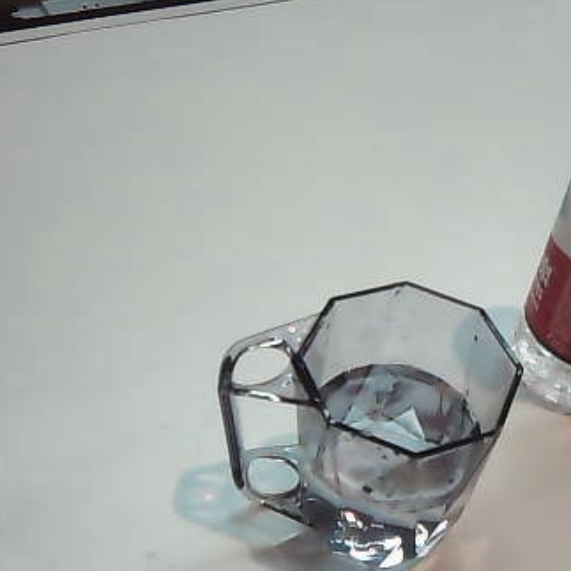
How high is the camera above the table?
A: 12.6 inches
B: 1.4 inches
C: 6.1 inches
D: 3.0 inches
A
